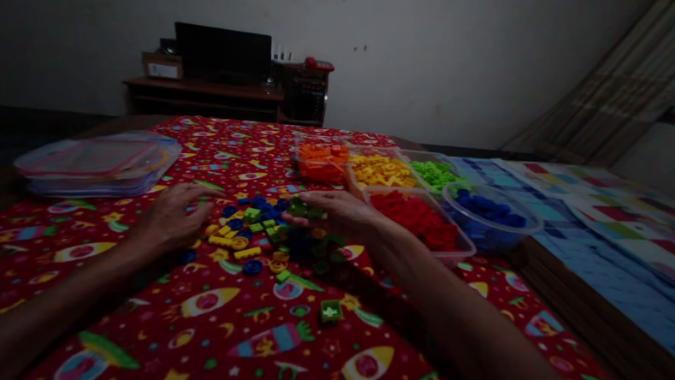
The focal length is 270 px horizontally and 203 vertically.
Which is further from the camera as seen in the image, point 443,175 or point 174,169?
point 443,175

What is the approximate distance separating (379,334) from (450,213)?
0.794 ft

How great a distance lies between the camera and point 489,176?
1372 mm

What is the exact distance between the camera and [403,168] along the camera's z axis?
22.93 inches

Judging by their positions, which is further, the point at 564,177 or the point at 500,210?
the point at 564,177

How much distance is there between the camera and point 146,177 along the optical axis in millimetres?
433

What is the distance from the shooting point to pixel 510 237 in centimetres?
43.9

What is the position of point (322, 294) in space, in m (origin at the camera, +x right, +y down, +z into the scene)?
(-0.018, 0.158, 0.332)

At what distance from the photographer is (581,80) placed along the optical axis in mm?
1927

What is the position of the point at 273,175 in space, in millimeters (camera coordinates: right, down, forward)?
(-130, -40, 546)

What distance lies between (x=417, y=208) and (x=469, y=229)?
0.283ft

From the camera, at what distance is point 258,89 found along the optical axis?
5.475ft

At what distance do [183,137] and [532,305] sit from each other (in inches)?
30.22

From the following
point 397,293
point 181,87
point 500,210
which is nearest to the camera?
point 397,293

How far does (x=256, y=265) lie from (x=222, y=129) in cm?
55.1

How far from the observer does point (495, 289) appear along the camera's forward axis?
385 millimetres

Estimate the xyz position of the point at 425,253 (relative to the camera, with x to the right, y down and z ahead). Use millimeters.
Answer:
(89, 85, 289)

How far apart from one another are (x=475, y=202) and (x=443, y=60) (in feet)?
6.158

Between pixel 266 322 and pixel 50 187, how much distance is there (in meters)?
0.420

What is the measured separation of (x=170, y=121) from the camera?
717 mm

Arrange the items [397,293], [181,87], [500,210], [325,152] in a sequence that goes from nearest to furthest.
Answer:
1. [397,293]
2. [500,210]
3. [325,152]
4. [181,87]

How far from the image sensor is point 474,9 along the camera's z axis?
1.524m

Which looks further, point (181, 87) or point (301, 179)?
point (181, 87)
